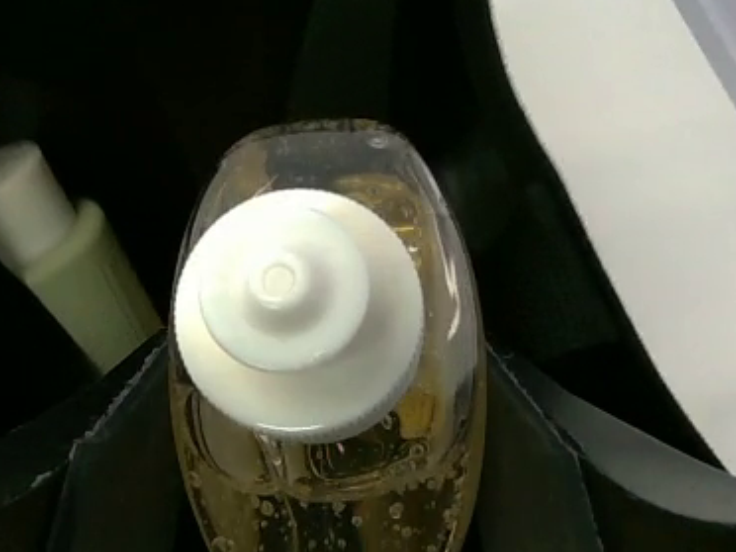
(1) Does the surface at x=606, y=78 lie farther from the camera than the surface at x=416, y=422? True or false?
Solution: true
(2) The surface at x=519, y=157 or the surface at x=270, y=372: which one is nearer the camera?
Solution: the surface at x=270, y=372
(3) i need the depth for the surface at x=689, y=511
[mm] Roughly is fine.
Solution: 64 mm
(4) Which is nearest the camera out of the surface at x=717, y=426 and the surface at x=374, y=234?
Solution: the surface at x=374, y=234
(5) how far is the surface at x=519, y=157 from the surface at x=270, y=372 in real life
[mm] Roughly is fine.
Solution: 101 mm
(6) Can you measure the surface at x=374, y=234 to the surface at x=689, y=511? [mm] Roughly is fine.
Solution: 47 mm
